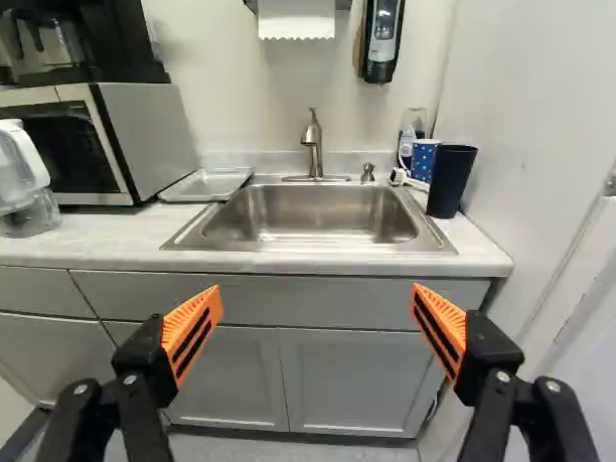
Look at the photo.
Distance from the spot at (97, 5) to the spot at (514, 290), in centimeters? About 114.3 centimeters
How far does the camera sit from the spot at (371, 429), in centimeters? About 78.3 centimeters
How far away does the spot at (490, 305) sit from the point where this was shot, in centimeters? About 49.7 centimeters
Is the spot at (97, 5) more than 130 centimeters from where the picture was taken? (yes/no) No
